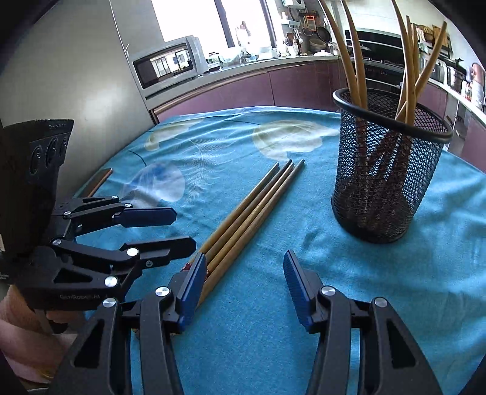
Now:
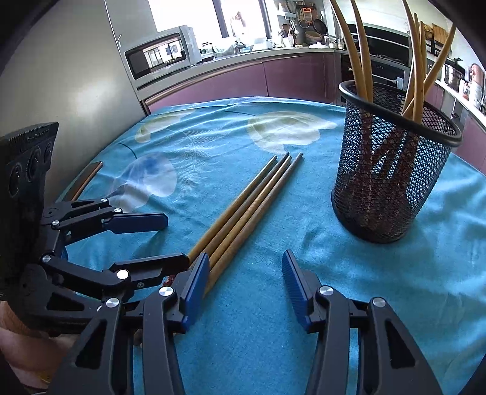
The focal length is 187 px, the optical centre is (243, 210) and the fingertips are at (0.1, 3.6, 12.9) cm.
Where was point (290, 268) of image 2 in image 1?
[291, 267]
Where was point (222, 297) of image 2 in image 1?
[225, 294]
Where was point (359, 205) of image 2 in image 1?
[356, 207]
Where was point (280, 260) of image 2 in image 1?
[281, 259]
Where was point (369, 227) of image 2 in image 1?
[367, 227]
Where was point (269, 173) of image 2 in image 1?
[272, 179]
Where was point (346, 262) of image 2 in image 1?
[345, 262]
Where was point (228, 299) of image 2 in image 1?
[230, 296]
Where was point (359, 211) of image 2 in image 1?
[357, 212]
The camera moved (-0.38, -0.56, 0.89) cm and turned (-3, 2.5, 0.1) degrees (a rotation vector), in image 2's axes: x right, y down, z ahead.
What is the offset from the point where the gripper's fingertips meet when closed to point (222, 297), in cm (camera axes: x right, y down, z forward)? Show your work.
Same point in image 1: (225, 294)
Lens distortion: small
Without the rotation = (225, 294) rotated by (3, -2.5, -0.1) degrees = (217, 283)
Shift in y = 283 − 297 = -14 px
Pixels from centre = 283 − 210 = 73 px
Depth = (focal length × move down − pixels from centre × move ahead) ÷ shift = (187 × (-0.56) − 73 × 0.89) ÷ (-14) = (-104.72 − 64.97) ÷ (-14) = -169.69 ÷ (-14) = 12.1 cm
Right of the camera ≈ -1.5 cm
Down from the camera ≈ 6.1 cm
Offset = (right, down, depth) − fingertips = (-1.5, 6.1, 12.1) − (0.1, 3.6, 12.9) = (-1.6, 2.5, -0.8) cm
Is that point where the fingertips would close? no
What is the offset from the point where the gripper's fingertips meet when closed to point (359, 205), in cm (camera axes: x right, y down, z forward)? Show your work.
Same point in image 1: (356, 207)
Lens distortion: large, but it has little effect on this depth
Without the rotation = (356, 207) rotated by (3, -2.5, -0.1) degrees = (345, 197)
Shift in x = 345 − 359 = -14 px
Pixels from centre = 345 − 243 = 102 px
Depth = (focal length × move right − pixels from centre × move ahead) ÷ shift = (187 × (-0.38) − 102 × 0.89) ÷ (-14) = (-71.06 − 90.78) ÷ (-14) = -161.84 ÷ (-14) = 11.6 cm
Right of the camera ≈ 8.4 cm
Down from the camera ≈ -0.3 cm
Offset = (right, down, depth) − fingertips = (8.4, -0.3, 11.6) − (0.1, 3.6, 12.9) = (8.3, -3.9, -1.3) cm
Is that point where the fingertips would close? no
